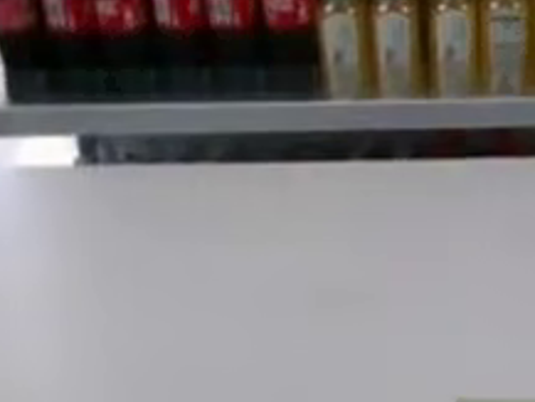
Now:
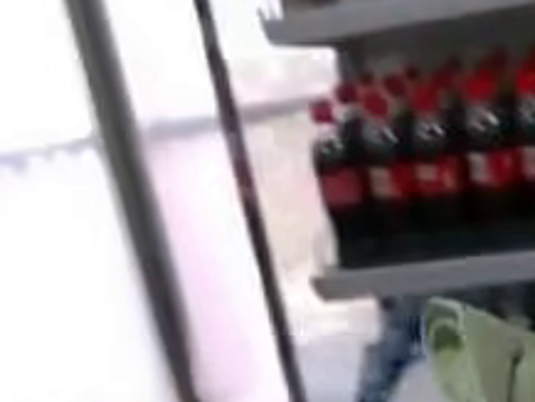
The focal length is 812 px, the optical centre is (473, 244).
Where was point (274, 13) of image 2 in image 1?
out of view
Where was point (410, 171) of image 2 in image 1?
[88, 3]
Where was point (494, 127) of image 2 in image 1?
out of view
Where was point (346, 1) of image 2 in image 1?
out of view
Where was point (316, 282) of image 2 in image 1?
out of view
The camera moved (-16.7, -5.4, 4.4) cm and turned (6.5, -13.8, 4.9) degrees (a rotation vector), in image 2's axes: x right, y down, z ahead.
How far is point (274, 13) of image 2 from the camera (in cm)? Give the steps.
Same point in image 1: out of view, so can't triangulate
Depth ≈ 111.9 cm
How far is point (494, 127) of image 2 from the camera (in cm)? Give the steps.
Same point in image 1: out of view, so can't triangulate
Depth ≈ 108.0 cm
